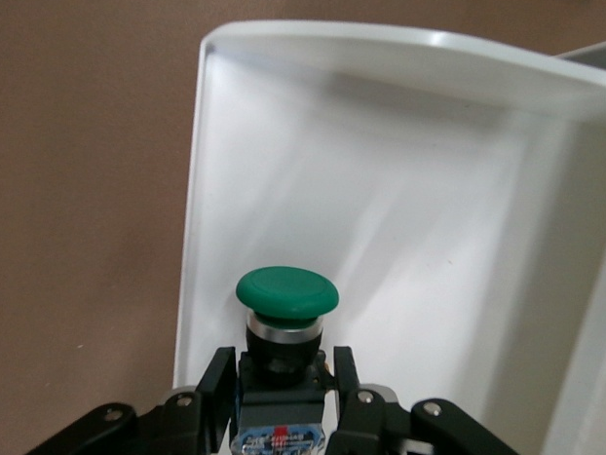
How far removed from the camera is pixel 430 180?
0.179m

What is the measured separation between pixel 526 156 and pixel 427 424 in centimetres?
14.2

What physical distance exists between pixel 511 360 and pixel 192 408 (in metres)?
0.167

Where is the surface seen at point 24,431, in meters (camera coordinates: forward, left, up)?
(0.258, 0.190, -0.139)

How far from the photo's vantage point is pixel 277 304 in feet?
0.419

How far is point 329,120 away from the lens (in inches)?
6.31

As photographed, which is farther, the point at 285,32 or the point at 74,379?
the point at 74,379

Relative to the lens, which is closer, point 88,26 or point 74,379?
point 88,26

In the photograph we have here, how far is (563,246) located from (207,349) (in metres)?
0.174

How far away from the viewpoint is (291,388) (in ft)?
0.446

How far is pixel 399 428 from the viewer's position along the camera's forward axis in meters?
0.107

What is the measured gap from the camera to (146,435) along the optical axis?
10.7 cm

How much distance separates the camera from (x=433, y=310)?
7.80 inches

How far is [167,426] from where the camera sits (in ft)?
0.331

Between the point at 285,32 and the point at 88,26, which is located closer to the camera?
the point at 285,32

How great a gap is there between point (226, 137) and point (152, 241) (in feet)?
0.407

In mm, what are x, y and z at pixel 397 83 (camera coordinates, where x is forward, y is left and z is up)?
(162, -41, 62)

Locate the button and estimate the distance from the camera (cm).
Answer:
[286,310], 12.7 cm
